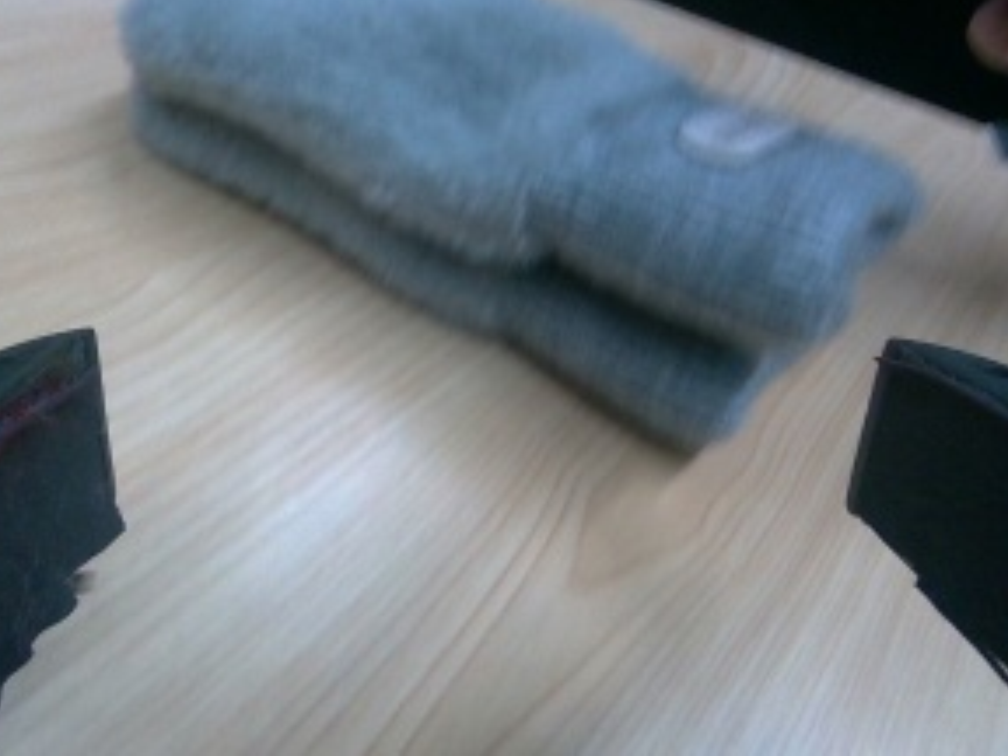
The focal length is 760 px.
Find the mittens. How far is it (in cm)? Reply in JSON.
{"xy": [491, 180], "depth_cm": 17.9}
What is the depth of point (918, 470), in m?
0.078
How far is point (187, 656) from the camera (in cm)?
12.8
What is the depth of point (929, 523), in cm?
7.7
